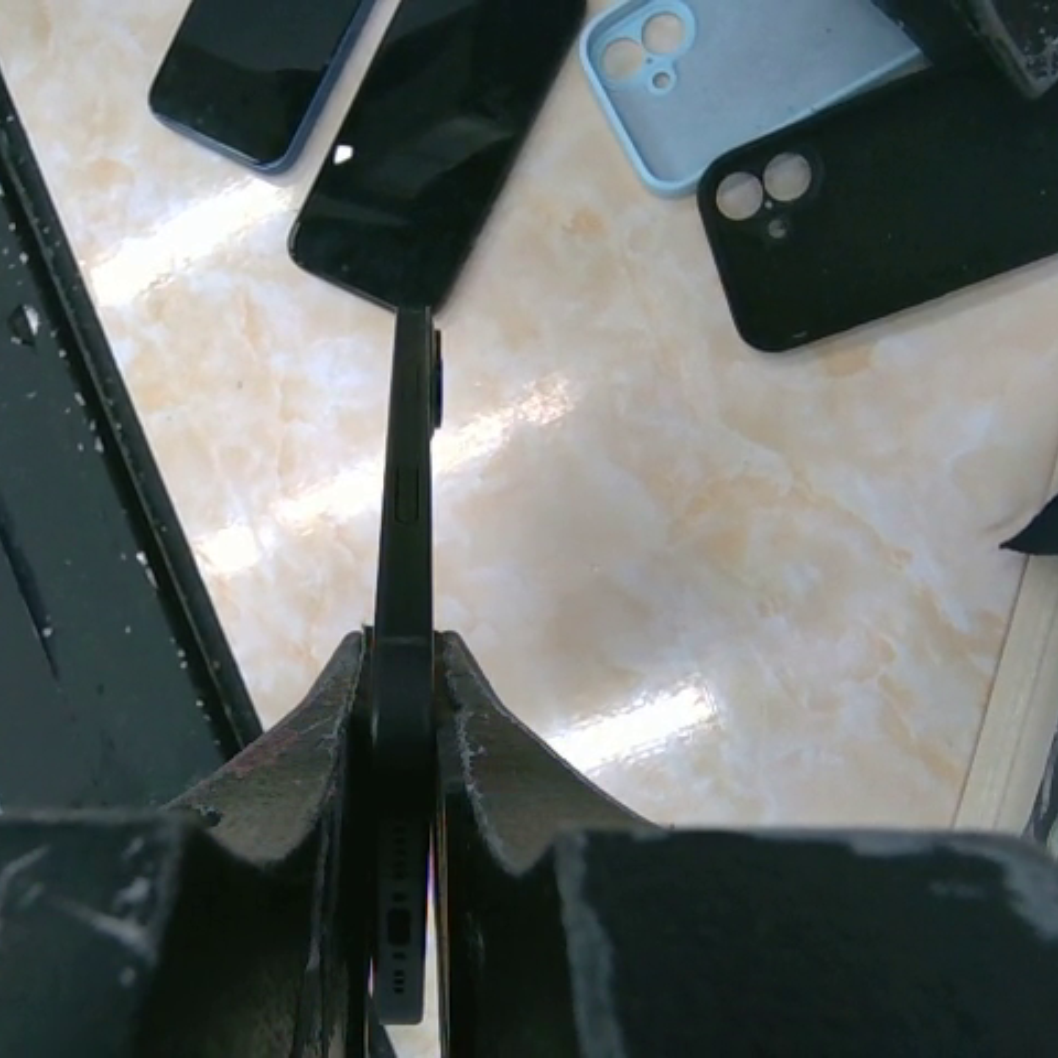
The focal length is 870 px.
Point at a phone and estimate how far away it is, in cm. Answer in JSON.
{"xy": [461, 76], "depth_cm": 34.3}
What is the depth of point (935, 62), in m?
0.304
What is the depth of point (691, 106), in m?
0.329
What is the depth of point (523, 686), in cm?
35.4
